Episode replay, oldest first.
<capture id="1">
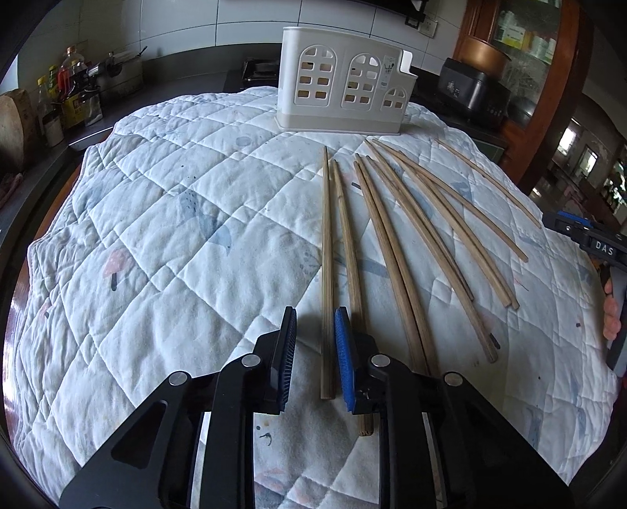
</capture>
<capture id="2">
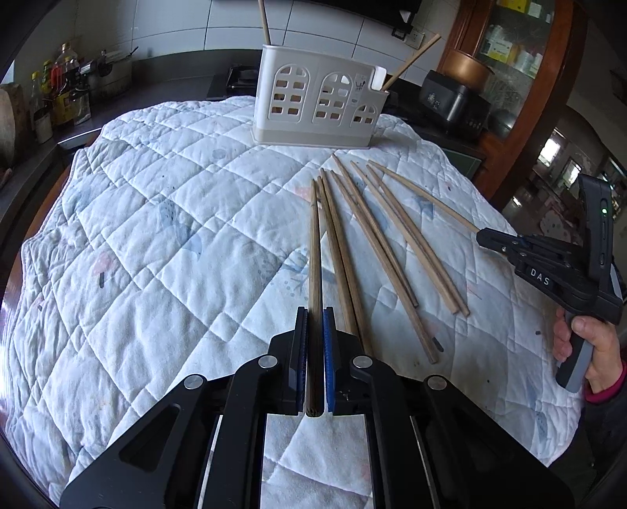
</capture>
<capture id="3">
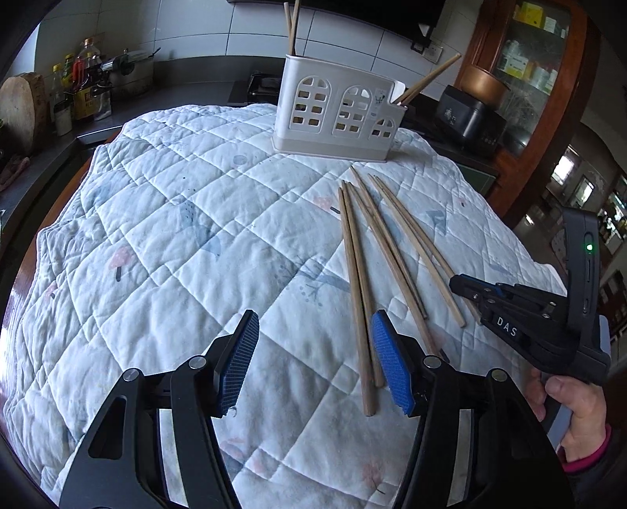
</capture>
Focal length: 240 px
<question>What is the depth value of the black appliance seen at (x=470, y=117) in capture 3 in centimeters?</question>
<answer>about 70 centimetres</answer>
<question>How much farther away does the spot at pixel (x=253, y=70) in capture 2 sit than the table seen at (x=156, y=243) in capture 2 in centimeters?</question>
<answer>about 46 centimetres</answer>
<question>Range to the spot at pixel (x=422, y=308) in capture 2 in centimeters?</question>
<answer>about 19 centimetres</answer>
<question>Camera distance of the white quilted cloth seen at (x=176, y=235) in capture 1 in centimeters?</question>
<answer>about 16 centimetres</answer>
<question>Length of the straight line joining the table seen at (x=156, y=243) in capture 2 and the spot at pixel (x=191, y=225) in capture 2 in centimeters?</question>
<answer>about 4 centimetres</answer>
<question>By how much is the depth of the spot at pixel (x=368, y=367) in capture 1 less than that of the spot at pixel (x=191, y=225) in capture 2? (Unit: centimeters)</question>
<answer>12 centimetres</answer>
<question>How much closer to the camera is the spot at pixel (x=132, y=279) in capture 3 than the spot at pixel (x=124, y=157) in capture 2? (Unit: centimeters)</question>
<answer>9 centimetres</answer>
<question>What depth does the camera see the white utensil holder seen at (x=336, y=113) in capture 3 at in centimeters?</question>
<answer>about 29 centimetres</answer>
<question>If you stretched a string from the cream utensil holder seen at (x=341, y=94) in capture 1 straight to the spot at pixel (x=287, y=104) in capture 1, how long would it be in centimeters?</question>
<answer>about 7 centimetres</answer>
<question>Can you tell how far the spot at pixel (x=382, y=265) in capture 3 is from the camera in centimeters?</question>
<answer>about 22 centimetres</answer>
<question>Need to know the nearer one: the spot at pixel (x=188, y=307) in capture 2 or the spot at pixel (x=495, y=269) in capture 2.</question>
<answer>the spot at pixel (x=188, y=307) in capture 2</answer>
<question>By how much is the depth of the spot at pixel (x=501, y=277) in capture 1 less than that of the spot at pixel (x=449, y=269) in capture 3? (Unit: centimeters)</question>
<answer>7 centimetres</answer>
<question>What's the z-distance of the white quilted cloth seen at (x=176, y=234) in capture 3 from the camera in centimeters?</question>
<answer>about 19 centimetres</answer>
